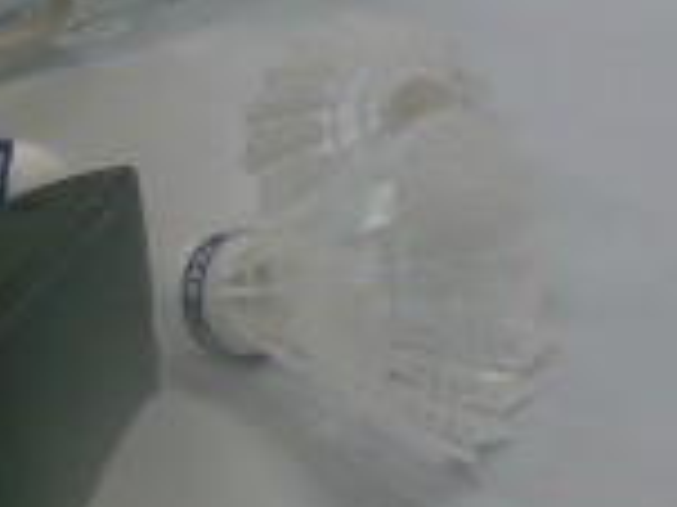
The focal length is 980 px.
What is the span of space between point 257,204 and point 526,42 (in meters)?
0.13

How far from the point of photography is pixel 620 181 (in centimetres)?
26.0

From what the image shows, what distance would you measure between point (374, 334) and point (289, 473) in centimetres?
4.2

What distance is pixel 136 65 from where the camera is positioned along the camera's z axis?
365mm

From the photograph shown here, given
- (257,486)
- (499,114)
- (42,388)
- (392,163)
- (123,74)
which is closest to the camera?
(42,388)

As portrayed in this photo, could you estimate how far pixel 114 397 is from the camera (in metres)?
0.09

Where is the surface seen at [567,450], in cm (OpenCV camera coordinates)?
(4.4, 3.7, 18.6)

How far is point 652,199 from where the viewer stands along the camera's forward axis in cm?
24.9

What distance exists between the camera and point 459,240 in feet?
0.69

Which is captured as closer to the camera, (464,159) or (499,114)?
(464,159)

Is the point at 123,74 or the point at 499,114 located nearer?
the point at 499,114

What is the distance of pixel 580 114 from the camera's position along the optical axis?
0.29 m

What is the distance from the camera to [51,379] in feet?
0.26

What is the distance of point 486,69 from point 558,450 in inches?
6.85

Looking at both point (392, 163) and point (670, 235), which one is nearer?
point (392, 163)

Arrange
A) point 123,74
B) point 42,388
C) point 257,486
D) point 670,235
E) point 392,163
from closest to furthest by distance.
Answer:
point 42,388
point 392,163
point 257,486
point 670,235
point 123,74

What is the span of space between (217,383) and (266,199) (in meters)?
0.05

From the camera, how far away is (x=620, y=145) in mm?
275

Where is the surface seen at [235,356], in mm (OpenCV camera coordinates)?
(-21, 22, 222)

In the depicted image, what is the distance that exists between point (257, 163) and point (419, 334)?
6.4cm

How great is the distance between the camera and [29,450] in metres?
0.08

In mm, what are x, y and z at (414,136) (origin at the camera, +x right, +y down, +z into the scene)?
(14, -21, 174)

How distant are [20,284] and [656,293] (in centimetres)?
17.3
